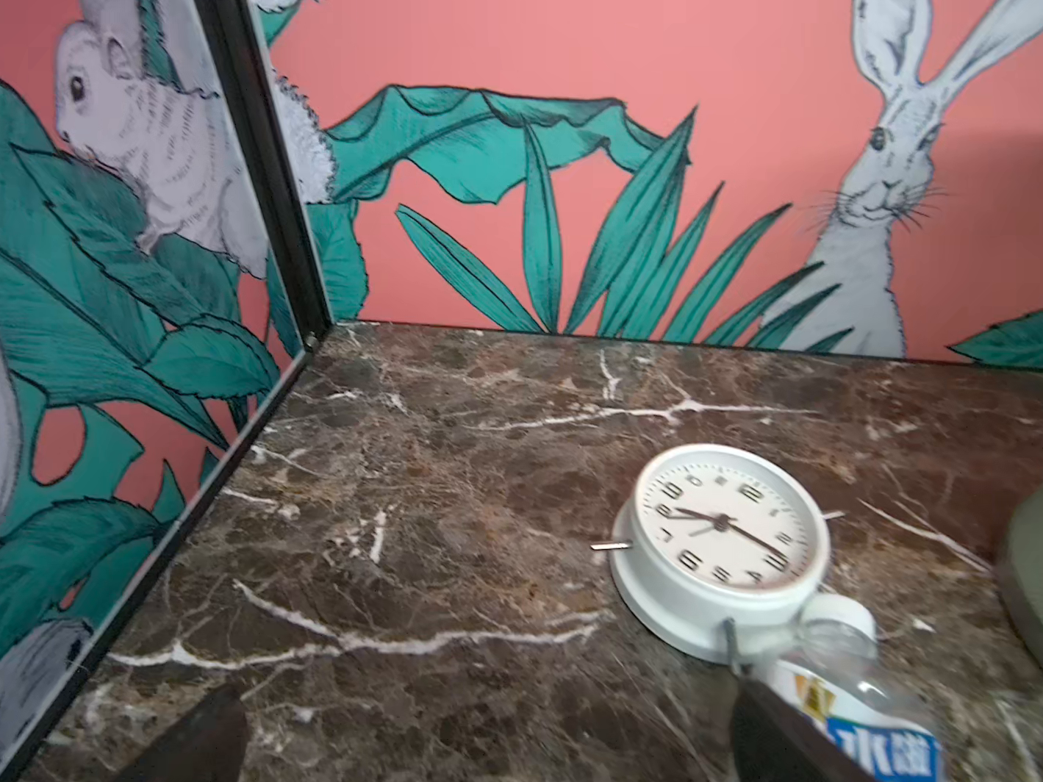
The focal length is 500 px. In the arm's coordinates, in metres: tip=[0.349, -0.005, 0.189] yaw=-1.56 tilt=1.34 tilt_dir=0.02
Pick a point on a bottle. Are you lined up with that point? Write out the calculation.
Bottle: at (877, 733)
Spot straight below the gripper: below the image
Offset right in the image ≈ 0.152 m
Offset up in the image ≈ 0.034 m
Image right, in the arm's axes = (cos(yaw), sin(yaw)) = (cos(-1.56), sin(-1.56)) = (0.011, -1.000)
Image up, in the arm's axes = (-sin(yaw), cos(yaw)) = (1.000, 0.011)
Move = offset right × image right + offset up × image up = 0.152 × (0.011, -1.000) + 0.034 × (1.000, 0.011) = (0.036, -0.152) m
New position = tip + move = (0.349, -0.005) + (0.036, -0.152) = (0.385, -0.157) m
Length of the move = √(0.036² + (-0.152)²) = 0.156 m
Lined up (within 0.02 m)? 0.156 ≥ 0.02, so no
